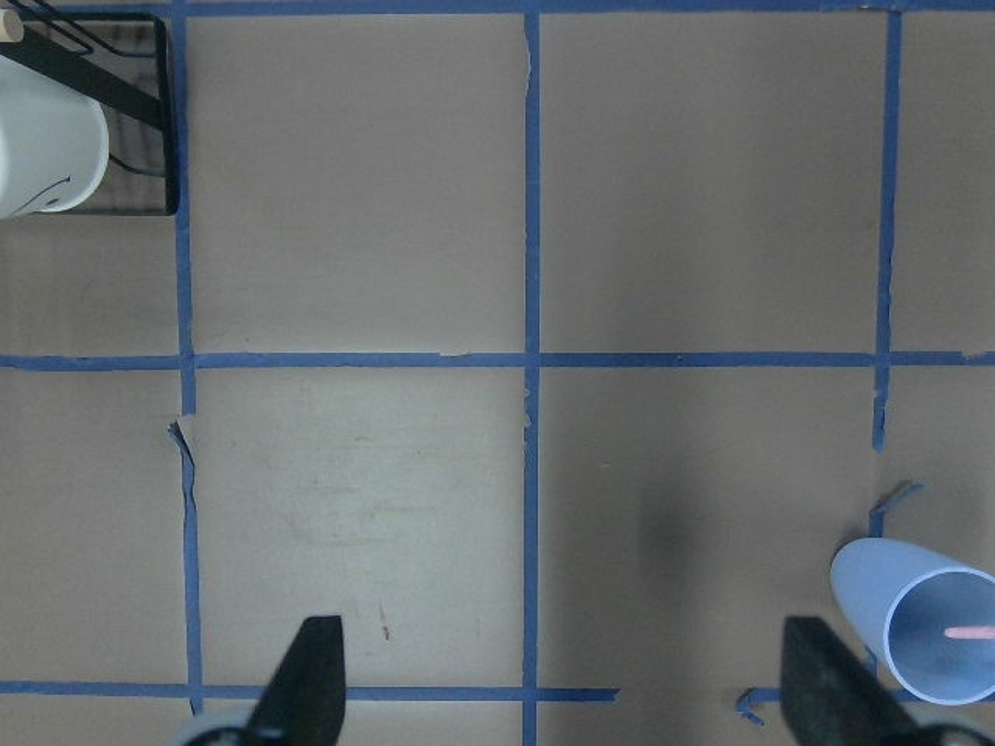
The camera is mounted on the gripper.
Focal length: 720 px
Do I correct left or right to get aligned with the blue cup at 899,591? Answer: Right.
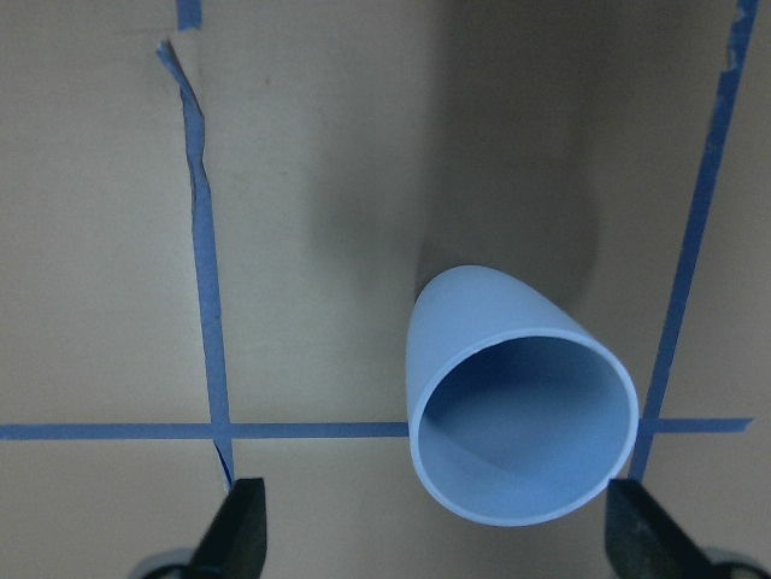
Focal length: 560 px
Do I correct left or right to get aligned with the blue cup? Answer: Right.
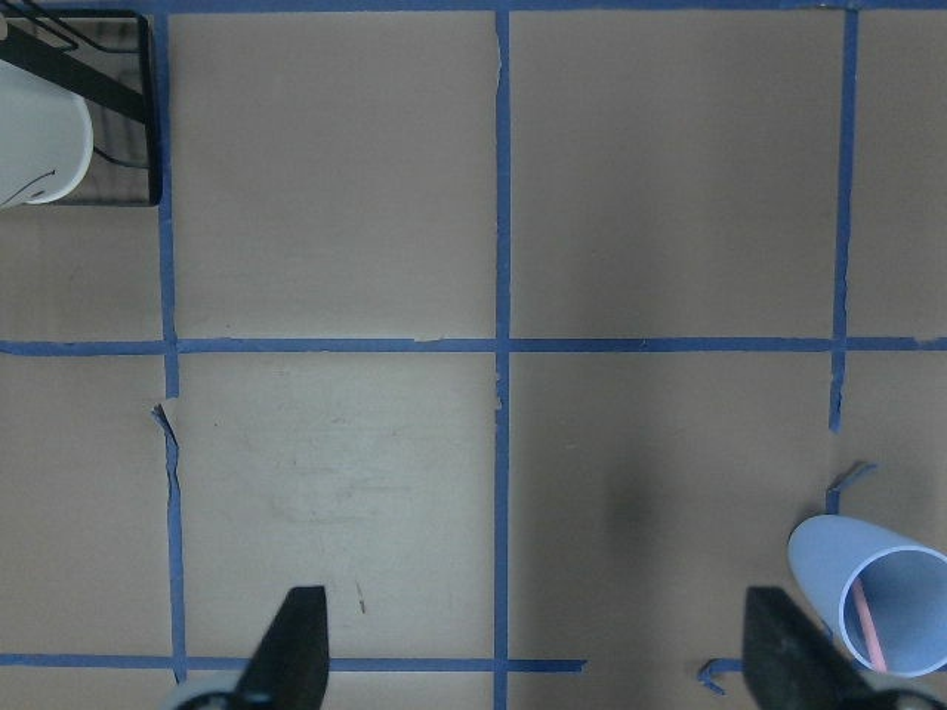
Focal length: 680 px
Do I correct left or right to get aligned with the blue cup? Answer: Right.
